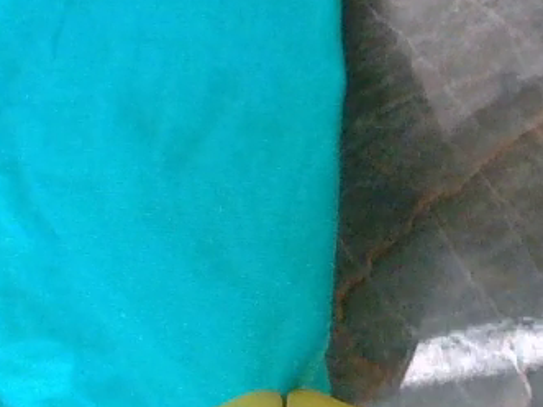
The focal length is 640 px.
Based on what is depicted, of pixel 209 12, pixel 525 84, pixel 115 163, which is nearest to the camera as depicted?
pixel 525 84

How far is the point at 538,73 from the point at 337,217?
0.149 feet

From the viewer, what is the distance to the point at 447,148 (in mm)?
112

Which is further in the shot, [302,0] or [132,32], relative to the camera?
[132,32]

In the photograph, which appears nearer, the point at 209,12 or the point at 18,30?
the point at 209,12

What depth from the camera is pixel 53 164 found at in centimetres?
15.8

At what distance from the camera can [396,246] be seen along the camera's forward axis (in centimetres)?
12.4

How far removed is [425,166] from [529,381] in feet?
0.146

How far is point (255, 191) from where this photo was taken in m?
0.132

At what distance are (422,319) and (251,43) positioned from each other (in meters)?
0.063

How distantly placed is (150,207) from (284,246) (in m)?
0.035

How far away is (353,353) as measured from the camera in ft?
0.447

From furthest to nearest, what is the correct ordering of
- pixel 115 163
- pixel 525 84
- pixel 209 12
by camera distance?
pixel 115 163, pixel 209 12, pixel 525 84

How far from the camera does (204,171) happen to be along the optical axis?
137 millimetres

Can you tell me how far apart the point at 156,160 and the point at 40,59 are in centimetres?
3.9

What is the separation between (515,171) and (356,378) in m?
0.057

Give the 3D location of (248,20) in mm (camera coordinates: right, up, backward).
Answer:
(-4, 35, -121)

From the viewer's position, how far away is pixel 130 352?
6.37 inches

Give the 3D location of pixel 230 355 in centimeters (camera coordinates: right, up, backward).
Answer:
(-0.9, -3.4, -14.4)

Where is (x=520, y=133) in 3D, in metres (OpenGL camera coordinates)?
(0.041, 0.012, -0.105)

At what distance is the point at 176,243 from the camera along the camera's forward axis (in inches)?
5.74

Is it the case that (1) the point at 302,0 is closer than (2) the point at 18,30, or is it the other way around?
(1) the point at 302,0

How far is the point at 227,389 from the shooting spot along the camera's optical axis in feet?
0.482
